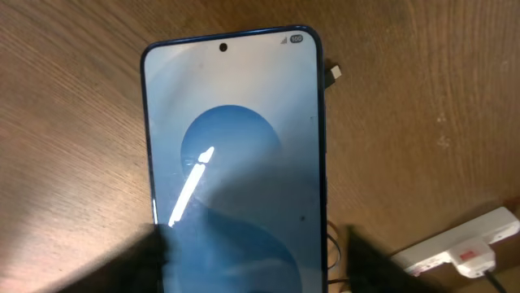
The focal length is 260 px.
Operator: Measured from the gripper fingertips, where does the phone sit? Use mm and the camera axes x right, y down, z forward, and give x, y, z.
Robot: -7, -53, -14
